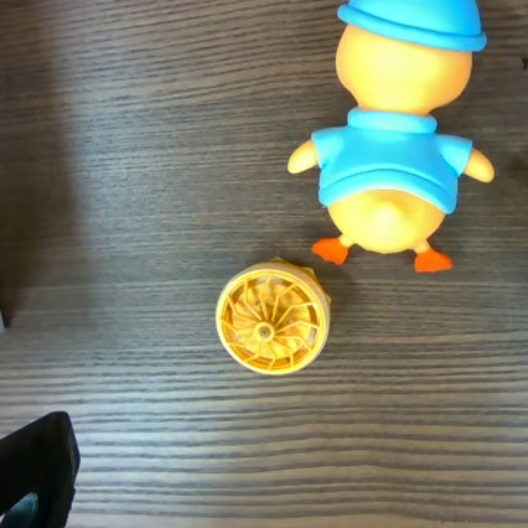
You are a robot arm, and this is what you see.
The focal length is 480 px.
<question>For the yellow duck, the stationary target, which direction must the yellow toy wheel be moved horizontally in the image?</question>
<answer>right</answer>
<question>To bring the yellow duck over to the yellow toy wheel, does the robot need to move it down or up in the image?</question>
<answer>down</answer>
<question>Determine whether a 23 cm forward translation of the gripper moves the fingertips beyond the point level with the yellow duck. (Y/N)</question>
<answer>Y</answer>
